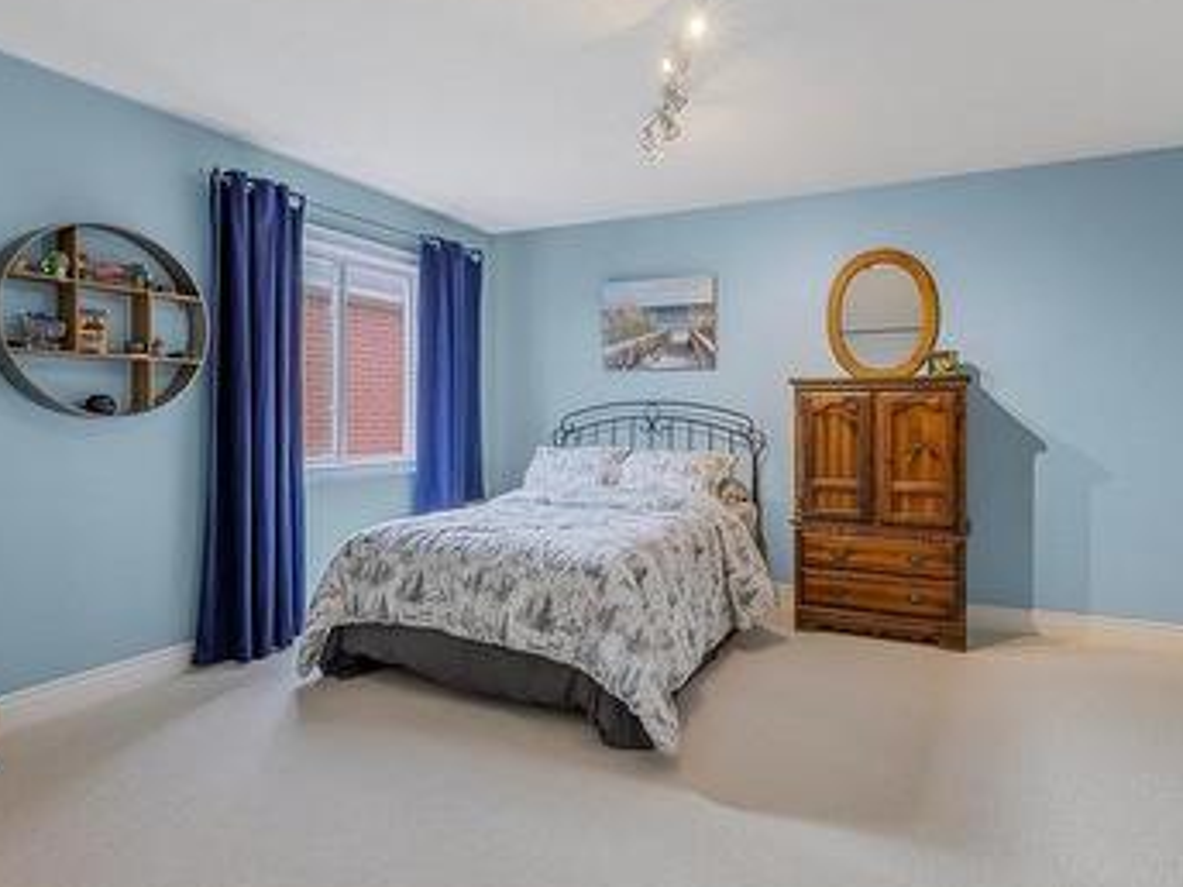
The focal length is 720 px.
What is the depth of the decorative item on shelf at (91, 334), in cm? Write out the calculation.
Endpoints: (94, 307), (93, 355)
Actual size ~ 19.4 cm
Apparent size = sqrt((94 - 93)**2 + (355 - 307)**2) = 48 px
Depth = focal length * actual size / apparent size = 720 * 19.4 / 48 = 291.0 cm
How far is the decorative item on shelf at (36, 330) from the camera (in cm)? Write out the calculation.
Endpoints: (9, 329), (64, 329)
Actual size ~ 21.0 cm
Apparent size = 64 - 9 = 55 px
Depth = focal length * actual size / apparent size = 720 * 21.0 / 55 = 274.9 cm
